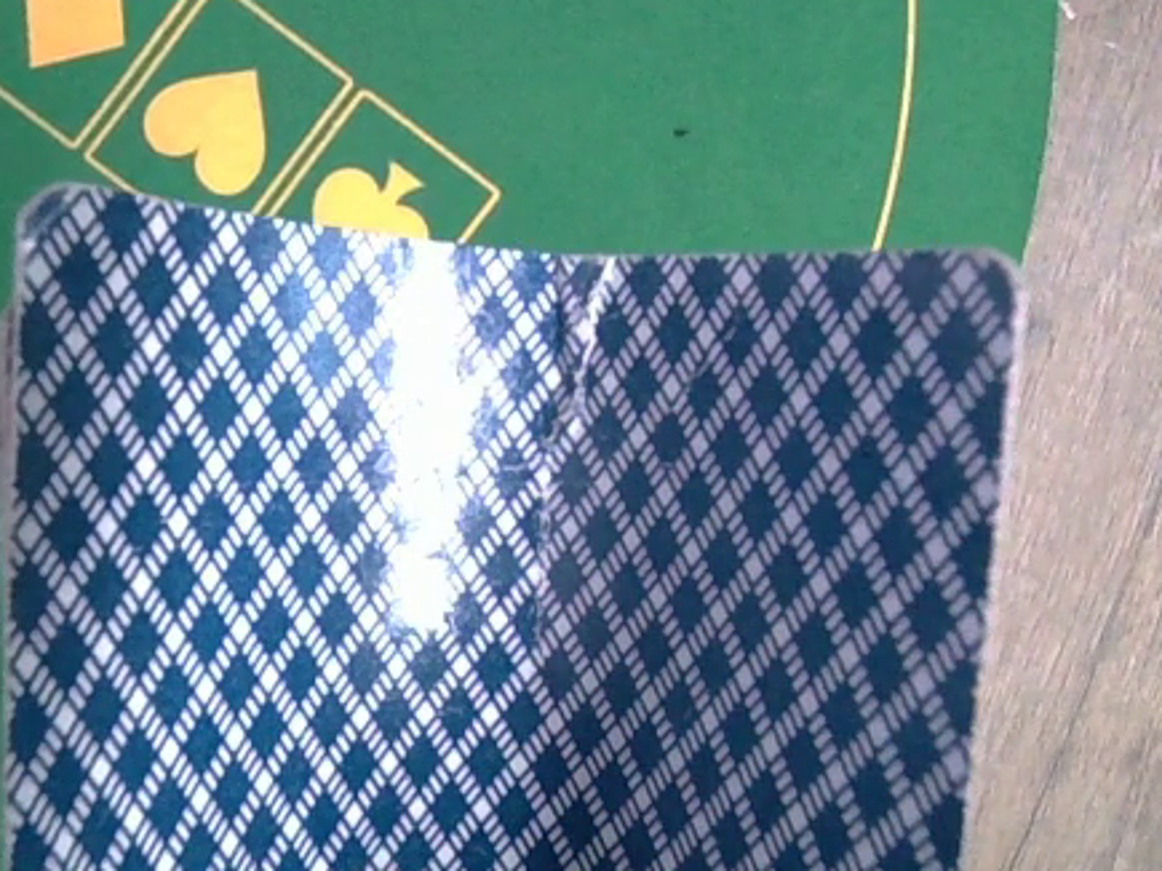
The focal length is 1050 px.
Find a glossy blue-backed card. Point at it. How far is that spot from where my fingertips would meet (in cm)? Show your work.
Where the fingertips would meet: at (460, 799), depth ≈ 9.5 cm
Glossy blue-backed card: at (492, 637), depth ≈ 6.1 cm
Ahead = object depth − fingertip depth = 6.1 − 9.5 = -3.4 cm
Right of the fingertips ≈ 0.2 cm
Down from the fingertips ≈ -2.2 cm
Distance = √(ahead² + right² + down²) = √((-3.4)² + 0.2² + (-2.2)²) = 4.1 cm
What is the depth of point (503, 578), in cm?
6.1
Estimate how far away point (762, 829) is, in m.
0.051
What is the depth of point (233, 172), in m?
0.258
